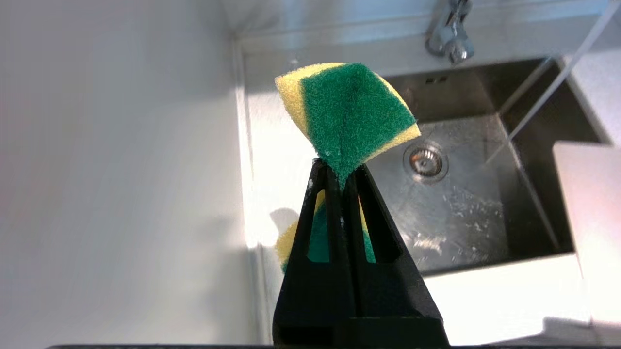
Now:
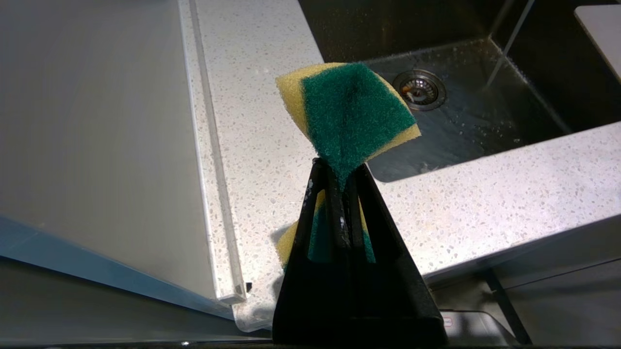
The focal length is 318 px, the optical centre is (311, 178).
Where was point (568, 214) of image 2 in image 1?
[496, 327]
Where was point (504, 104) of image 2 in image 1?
[497, 184]
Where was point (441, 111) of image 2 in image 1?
[441, 185]
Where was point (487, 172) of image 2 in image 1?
[446, 287]
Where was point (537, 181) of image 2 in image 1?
[481, 298]
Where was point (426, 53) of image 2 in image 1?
[438, 126]
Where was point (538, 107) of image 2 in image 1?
[525, 190]
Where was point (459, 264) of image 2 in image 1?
out of view
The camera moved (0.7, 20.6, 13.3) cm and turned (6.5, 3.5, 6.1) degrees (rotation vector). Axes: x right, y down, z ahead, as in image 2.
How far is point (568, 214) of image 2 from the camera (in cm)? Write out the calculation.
In image 1: (496, 327)
Lens distortion: small
With the camera's turn undone = (496, 327) rotated by (-6.5, -3.5, -6.1) degrees = (497, 347)
Shift in y = 347 − 214 = 133 px
Pixels from centre = 347 − 178 = 169 px
Depth = (focal length × move down − pixels from centre × move ahead) ÷ shift = (318 × 20.6 − 169 × 13.3) ÷ 133 = (6550.8 − 2247.7) ÷ 133 = 4303.1 ÷ 133 = 32.4 cm
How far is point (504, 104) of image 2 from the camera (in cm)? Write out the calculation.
In image 1: (497, 184)
Lens distortion: small
With the camera's turn undone = (497, 184) rotated by (-6.5, -3.5, -6.1) degrees = (474, 201)
Shift in y = 201 − 104 = 97 px
Pixels from centre = 201 − 178 = 23 px
Depth = (focal length × move down − pixels from centre × move ahead) ÷ shift = (318 × 20.6 − 23 × 13.3) ÷ 97 = (6550.8 − 305.9) ÷ 97 = 6244.9 ÷ 97 = 64.4 cm
